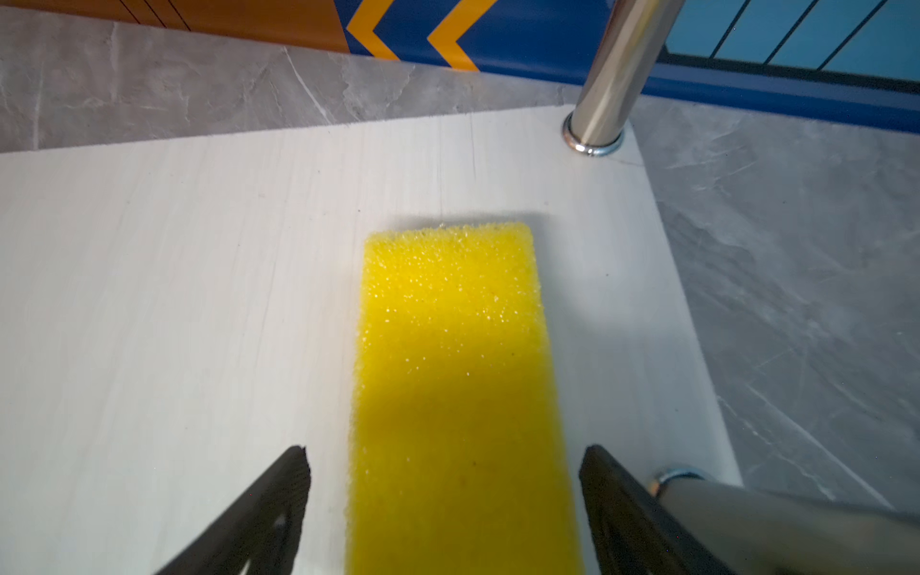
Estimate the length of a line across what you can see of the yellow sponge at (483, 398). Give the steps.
Actual size ≈ 6.7 cm
Edges: (352, 398), (557, 398)
Size in pixels = 557 − 352 = 205 px
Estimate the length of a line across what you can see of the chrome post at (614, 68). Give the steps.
Actual size ≈ 2.3 cm
Edges: (594, 59), (645, 82)
Size in pixels = √((645 − 594)² + (82 − 59)²) = 56 px
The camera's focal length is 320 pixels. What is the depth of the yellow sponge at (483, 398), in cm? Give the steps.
Distance = focal length × actual size / size in pixels = 320 × 6.7 / 205 = 10.5 cm
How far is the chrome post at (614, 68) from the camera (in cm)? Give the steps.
Distance = focal length × actual size / size in pixels = 320 × 2.3 / 56 = 13.1 cm
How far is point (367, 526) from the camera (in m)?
0.095
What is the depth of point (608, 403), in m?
0.120
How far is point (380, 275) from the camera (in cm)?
12.4
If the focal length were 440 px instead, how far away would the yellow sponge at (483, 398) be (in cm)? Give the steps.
Distance = focal length × actual size / size in pixels = 440 × 6.7 / 205 = 14.4 cm
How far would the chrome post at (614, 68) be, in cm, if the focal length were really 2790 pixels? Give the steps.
Distance = focal length × actual size / size in pixels = 2790 × 2.3 / 56 = 114.6 cm
